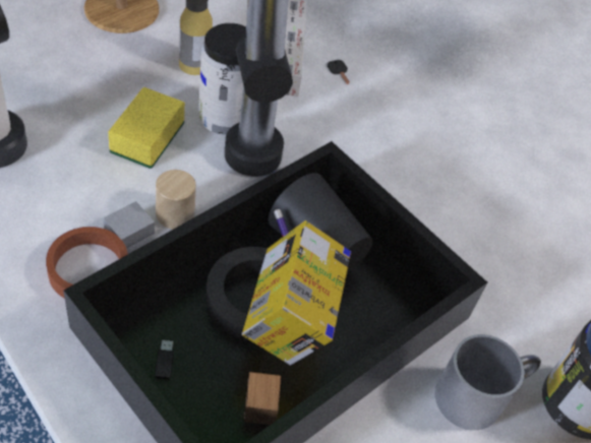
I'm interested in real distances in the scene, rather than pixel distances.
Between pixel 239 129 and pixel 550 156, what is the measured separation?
440 millimetres

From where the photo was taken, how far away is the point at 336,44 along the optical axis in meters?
1.29

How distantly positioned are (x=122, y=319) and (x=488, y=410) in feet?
1.33

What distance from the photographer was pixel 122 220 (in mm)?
1009

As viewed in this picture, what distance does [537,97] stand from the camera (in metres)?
1.27

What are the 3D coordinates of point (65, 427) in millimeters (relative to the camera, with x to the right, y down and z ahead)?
(-235, 211, 866)

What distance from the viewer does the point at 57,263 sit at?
0.99 m

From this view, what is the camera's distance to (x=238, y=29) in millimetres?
1074

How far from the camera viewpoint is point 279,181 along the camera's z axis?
1.01 meters

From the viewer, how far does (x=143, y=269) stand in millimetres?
935

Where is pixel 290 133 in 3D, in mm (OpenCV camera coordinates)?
(-7, -120, 1165)

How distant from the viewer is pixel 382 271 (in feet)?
3.40

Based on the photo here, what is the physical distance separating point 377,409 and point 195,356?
205 millimetres

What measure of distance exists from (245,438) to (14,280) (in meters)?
0.32

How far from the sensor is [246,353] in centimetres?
94.3

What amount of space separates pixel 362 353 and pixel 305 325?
143 millimetres

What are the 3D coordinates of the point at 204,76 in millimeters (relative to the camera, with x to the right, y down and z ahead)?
(-115, -184, 1081)
